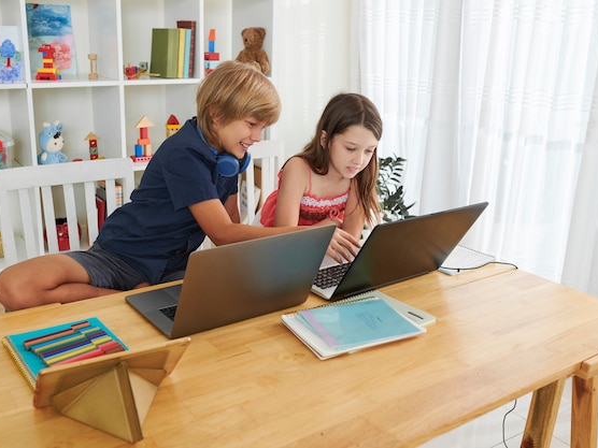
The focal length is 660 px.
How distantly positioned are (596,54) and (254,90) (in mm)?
1309

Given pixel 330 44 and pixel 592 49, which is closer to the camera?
pixel 592 49

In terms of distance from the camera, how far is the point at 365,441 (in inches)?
38.6

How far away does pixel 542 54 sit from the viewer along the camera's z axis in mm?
2464

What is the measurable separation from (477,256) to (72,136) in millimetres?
1948

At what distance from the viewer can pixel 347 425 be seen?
40.0 inches

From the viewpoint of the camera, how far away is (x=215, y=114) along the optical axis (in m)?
1.75

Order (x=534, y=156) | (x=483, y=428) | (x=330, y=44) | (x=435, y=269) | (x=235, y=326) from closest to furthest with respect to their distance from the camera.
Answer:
(x=235, y=326) < (x=435, y=269) < (x=483, y=428) < (x=534, y=156) < (x=330, y=44)

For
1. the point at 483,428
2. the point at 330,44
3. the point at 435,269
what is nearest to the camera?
the point at 435,269

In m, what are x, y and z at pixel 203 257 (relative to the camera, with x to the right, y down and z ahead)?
(-0.17, 0.06, 1.15)

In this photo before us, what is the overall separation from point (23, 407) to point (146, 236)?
0.91m

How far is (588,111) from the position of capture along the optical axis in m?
2.36

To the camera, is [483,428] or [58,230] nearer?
[483,428]

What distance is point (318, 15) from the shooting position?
335cm

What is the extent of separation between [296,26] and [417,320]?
2.28m

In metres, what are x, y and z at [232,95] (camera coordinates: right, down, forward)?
(-0.17, -0.33, 1.71)

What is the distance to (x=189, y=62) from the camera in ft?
9.45

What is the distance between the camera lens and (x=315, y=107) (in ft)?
11.5

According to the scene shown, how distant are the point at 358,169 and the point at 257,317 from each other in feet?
2.32

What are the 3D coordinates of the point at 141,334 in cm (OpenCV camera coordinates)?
(-30, 21, 126)

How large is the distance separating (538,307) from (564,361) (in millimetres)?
259

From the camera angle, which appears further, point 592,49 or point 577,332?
point 592,49

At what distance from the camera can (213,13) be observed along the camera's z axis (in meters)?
3.18
